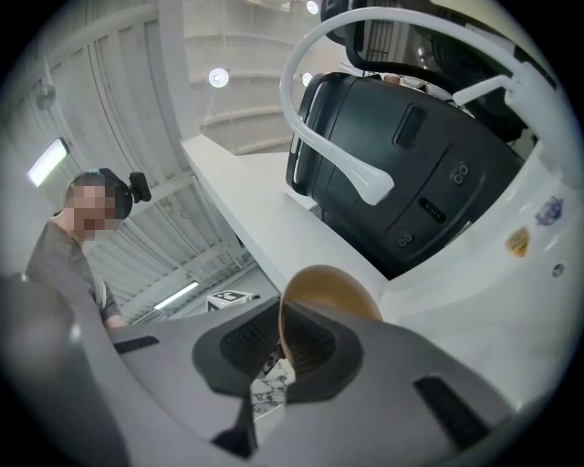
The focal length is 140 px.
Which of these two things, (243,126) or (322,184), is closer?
(322,184)

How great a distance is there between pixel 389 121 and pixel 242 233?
58.5 centimetres

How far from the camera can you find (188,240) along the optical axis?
7.559 feet

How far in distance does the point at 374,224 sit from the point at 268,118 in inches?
195.80

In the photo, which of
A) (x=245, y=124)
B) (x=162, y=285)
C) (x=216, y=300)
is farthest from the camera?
(x=245, y=124)

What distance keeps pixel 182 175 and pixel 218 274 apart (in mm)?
2976

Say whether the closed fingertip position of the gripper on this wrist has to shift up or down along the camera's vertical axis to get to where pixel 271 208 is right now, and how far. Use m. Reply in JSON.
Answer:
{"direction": "up", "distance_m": 0.148}

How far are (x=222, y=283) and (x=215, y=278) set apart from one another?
0.251 metres

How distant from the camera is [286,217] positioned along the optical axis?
49.2 centimetres

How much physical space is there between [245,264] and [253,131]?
4.062m

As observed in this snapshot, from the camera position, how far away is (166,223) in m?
1.789

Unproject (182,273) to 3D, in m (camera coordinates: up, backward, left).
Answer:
(-0.878, -2.555, 2.273)

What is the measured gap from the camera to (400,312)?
8.34 inches

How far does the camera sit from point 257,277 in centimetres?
386.4

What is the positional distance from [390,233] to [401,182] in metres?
0.155

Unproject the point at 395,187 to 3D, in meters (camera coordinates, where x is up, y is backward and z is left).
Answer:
(0.124, -0.304, -0.294)

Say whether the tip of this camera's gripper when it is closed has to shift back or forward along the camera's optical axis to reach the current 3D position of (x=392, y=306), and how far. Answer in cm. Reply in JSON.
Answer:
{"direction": "forward", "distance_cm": 13.9}

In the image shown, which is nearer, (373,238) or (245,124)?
(373,238)

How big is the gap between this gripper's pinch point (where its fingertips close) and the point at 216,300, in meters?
0.158

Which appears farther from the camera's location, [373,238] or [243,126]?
[243,126]

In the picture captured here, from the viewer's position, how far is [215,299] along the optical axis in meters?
0.207

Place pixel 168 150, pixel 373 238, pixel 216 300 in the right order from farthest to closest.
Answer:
pixel 168 150 → pixel 373 238 → pixel 216 300

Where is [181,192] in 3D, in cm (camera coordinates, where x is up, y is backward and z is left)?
(58.9, -167.5, 152.7)

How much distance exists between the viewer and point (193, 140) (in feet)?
3.426

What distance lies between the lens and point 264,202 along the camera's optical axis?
1.741ft

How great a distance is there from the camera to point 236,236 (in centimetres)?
287.5

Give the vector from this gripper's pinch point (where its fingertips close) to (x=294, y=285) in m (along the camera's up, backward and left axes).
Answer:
(0.004, -0.019, -0.014)
